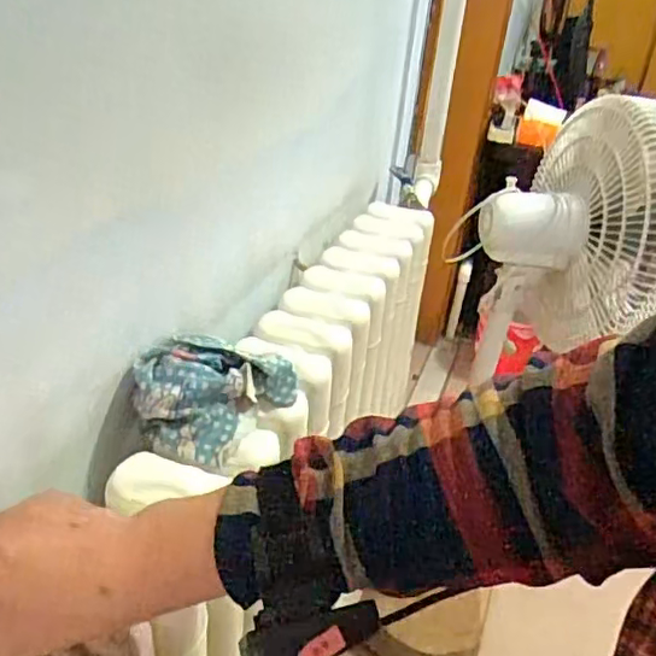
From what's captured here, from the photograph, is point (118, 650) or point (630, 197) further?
point (630, 197)

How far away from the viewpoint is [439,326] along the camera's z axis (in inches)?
99.08

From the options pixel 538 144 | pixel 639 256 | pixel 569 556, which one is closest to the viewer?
pixel 569 556

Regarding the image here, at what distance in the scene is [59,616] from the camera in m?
0.33

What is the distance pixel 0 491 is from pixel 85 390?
0.09 meters

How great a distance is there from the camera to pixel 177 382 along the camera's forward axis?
20.39 inches

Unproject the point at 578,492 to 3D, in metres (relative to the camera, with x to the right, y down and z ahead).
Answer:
(0.114, 0.075, 0.318)

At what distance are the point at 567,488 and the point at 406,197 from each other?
804mm

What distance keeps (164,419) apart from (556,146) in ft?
2.97

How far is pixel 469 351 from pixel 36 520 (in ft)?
7.55

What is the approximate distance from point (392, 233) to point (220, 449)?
19.69 inches

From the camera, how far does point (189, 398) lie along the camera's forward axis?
518mm

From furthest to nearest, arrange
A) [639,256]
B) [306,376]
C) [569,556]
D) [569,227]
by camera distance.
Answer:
[569,227] → [639,256] → [306,376] → [569,556]

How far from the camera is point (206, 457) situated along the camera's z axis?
0.50m

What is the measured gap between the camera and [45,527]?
35.6 cm

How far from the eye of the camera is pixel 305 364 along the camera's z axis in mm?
617

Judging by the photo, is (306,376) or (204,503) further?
(306,376)

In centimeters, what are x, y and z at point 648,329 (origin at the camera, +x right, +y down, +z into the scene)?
(14.5, 0.1, 31.6)

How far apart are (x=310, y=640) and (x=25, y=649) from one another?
13.7cm

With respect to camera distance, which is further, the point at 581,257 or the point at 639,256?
the point at 581,257

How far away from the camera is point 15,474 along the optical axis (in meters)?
0.43

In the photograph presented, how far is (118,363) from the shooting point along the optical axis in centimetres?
52.1

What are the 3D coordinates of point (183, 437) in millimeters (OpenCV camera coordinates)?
(-106, 80, 512)
